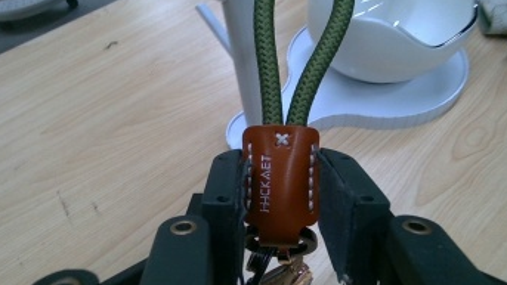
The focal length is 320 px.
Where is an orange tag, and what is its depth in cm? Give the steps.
Pixel: (280, 146)
Edge pixels: (280, 126), (280, 247)
Apparent size = 247 - 126 = 121 px
Physical size ≈ 3.5 cm
Distance = focal length · physical size / apparent size = 320 · 3.5 / 121 = 9.3 cm
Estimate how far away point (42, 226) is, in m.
0.255
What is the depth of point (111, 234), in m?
0.246
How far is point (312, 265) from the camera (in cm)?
21.6
